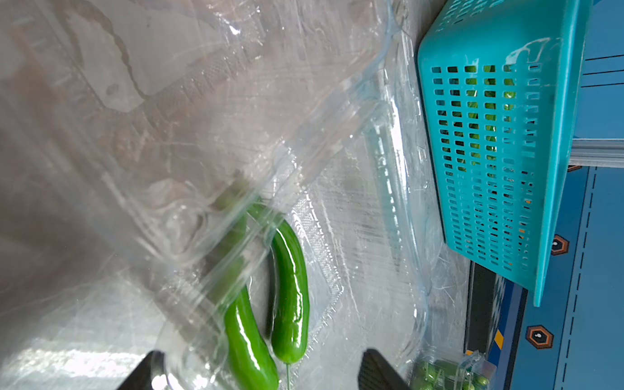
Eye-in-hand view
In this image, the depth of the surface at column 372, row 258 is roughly 278 mm.
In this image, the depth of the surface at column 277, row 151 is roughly 168 mm.
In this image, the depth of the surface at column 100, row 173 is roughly 98 mm.
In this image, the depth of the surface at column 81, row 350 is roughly 100 mm.
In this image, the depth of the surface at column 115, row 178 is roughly 102 mm.
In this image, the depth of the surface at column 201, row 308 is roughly 139 mm.
